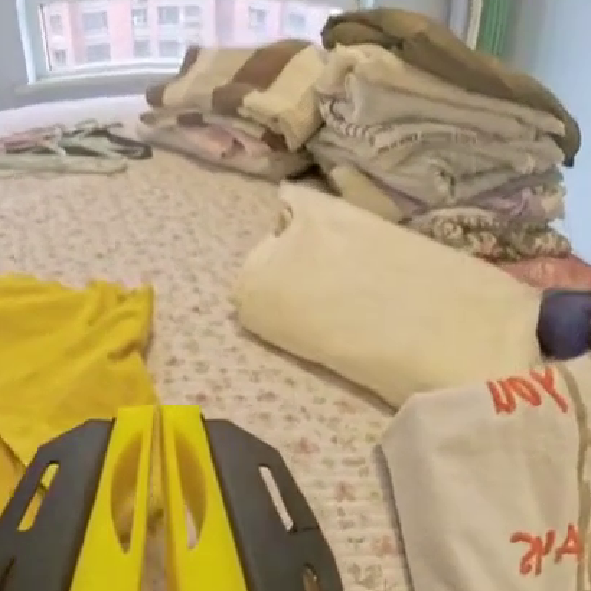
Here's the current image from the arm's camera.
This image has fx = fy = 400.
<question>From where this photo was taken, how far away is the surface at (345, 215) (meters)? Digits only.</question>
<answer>0.448</answer>
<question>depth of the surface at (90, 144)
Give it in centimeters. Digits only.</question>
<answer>82.1</answer>
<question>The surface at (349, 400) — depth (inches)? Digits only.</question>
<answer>13.8</answer>
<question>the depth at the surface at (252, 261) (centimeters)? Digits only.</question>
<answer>41.6</answer>
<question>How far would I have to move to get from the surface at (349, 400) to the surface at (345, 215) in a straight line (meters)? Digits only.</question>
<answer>0.198</answer>
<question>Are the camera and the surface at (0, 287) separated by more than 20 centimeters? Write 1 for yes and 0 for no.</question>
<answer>1</answer>
